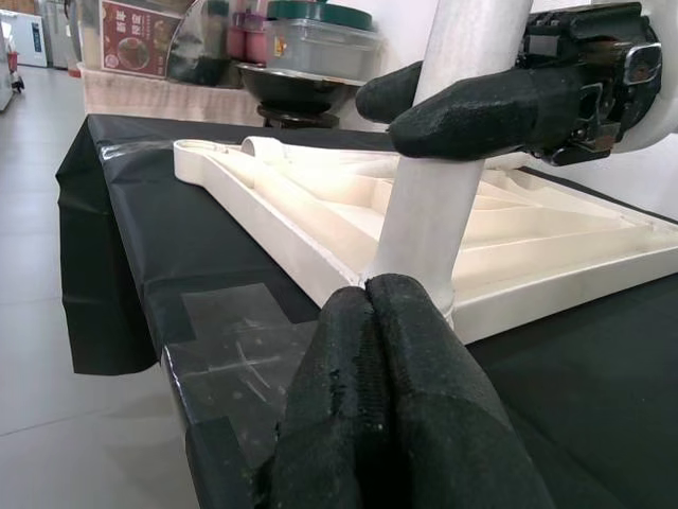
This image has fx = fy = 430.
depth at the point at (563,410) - 215 mm
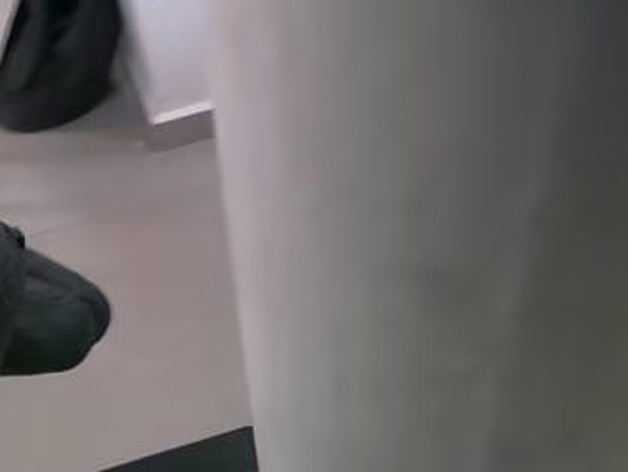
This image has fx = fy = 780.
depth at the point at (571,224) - 46 mm
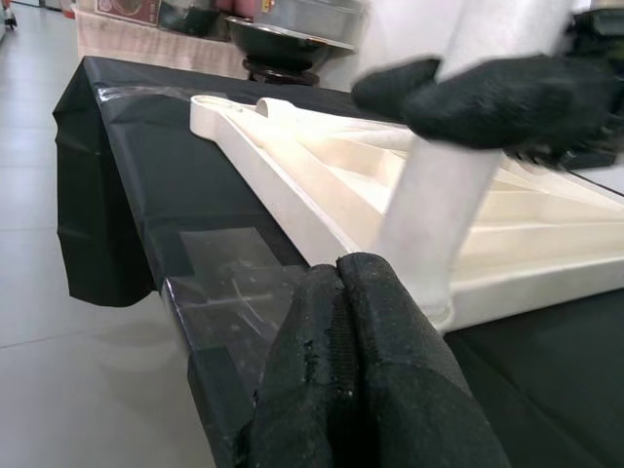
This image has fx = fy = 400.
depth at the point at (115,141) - 357 mm
